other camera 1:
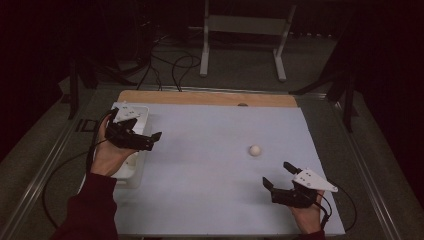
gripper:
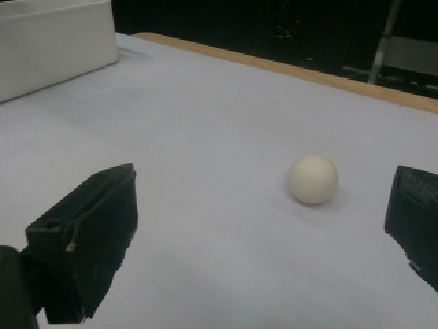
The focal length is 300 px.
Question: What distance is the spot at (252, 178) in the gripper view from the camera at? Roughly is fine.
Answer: Its depth is about 272 mm.

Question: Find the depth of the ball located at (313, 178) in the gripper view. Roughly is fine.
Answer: About 225 mm from the camera.

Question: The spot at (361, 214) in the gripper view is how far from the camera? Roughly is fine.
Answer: That's 236 mm.

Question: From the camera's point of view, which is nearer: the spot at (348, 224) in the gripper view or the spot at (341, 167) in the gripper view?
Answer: That's the spot at (348, 224) in the gripper view.

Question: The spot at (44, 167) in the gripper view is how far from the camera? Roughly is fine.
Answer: Somewhere near 290 mm.

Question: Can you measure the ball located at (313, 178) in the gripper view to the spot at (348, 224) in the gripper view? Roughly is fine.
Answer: ~47 mm

